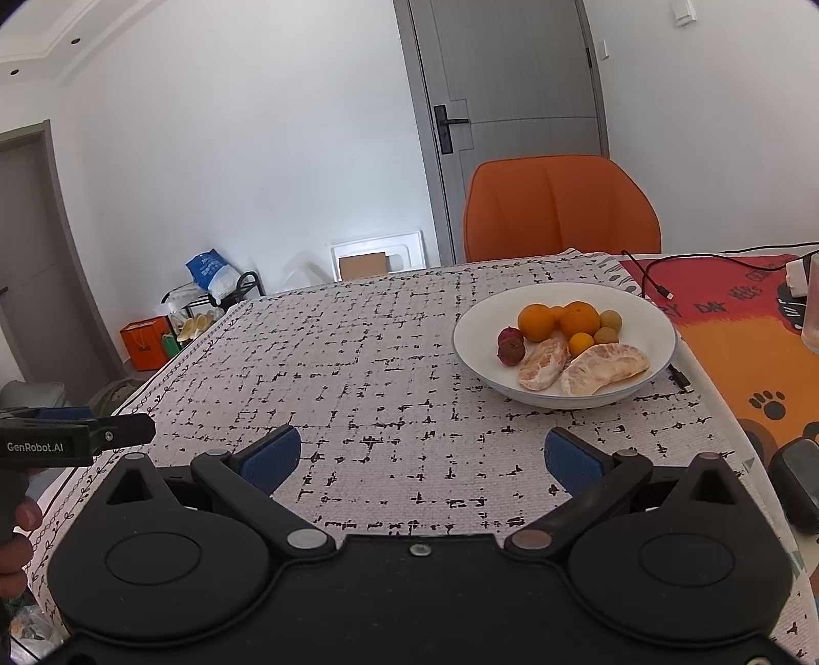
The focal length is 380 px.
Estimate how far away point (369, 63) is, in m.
1.43
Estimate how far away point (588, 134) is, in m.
1.49
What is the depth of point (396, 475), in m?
0.26
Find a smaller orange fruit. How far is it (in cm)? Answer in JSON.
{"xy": [536, 319], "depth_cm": 35.7}
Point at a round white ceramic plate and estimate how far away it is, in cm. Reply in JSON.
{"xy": [649, 331], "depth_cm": 31.2}
